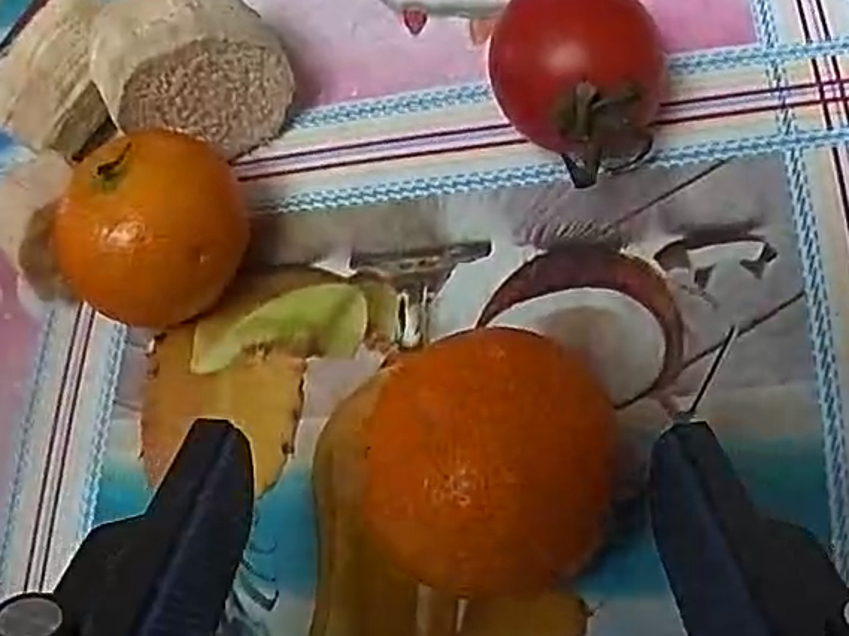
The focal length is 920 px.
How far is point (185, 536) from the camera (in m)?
0.092
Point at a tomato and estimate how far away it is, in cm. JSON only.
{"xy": [575, 48], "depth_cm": 14.0}
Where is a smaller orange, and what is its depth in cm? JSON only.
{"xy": [152, 217], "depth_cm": 14.5}
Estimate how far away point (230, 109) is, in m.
0.173
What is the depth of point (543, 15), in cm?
14.4
